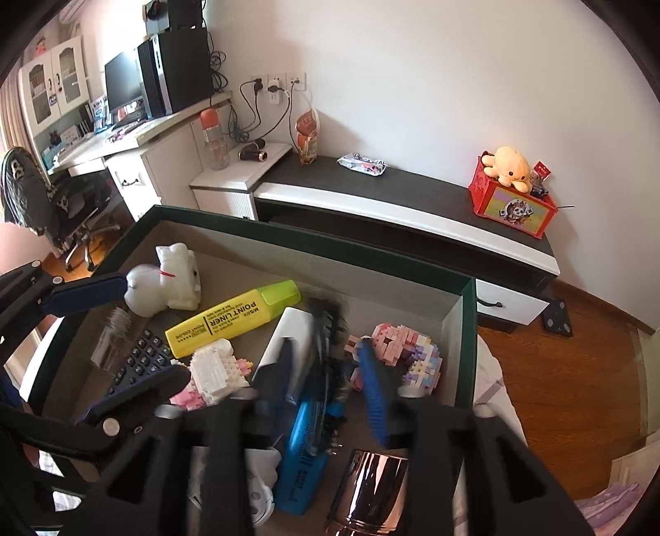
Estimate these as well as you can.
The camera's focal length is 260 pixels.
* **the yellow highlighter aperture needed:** 2.5 cm
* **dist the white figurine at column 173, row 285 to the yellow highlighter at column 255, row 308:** 6.5 cm
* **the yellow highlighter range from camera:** 17.1 cm
